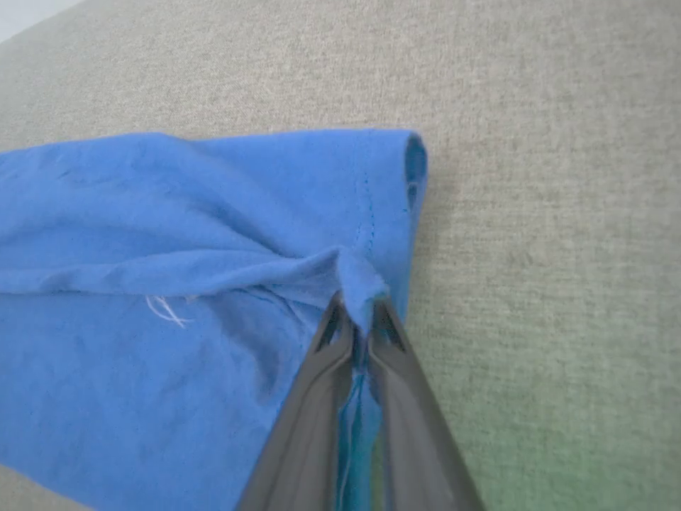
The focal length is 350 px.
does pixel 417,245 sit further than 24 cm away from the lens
no

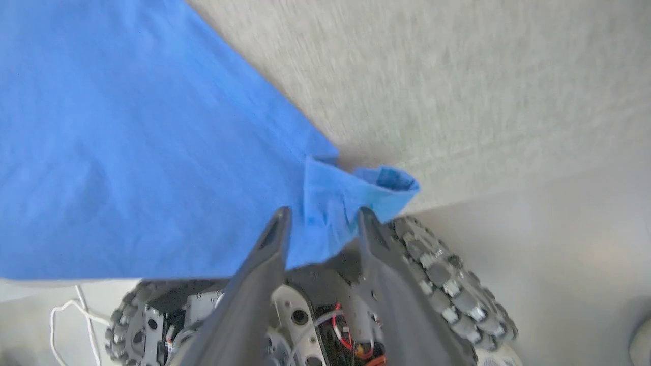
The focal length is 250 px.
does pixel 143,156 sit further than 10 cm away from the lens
yes

